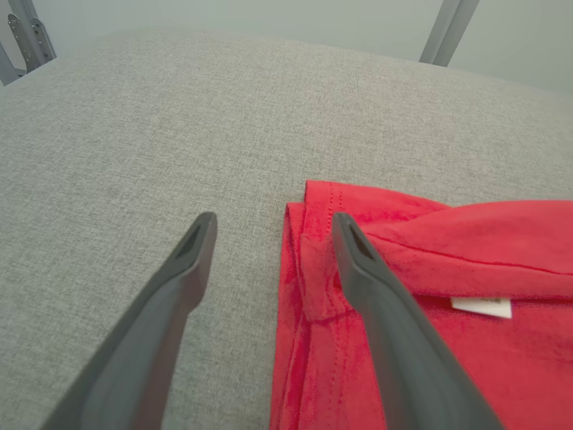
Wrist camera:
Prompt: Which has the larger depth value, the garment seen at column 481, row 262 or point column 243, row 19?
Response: point column 243, row 19

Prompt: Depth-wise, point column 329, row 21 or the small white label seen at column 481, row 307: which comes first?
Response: the small white label seen at column 481, row 307

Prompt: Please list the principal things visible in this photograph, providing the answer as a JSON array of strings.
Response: ["red folded fabric item", "white tag", "grey textured surface", "two dark gripper fingers", "pale background surface", "metal pieces in the background"]

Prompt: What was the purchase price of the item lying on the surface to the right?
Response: The purchase price cannot be determined from the photograph.

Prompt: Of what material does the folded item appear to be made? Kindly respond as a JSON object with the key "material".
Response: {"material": "fabric"}

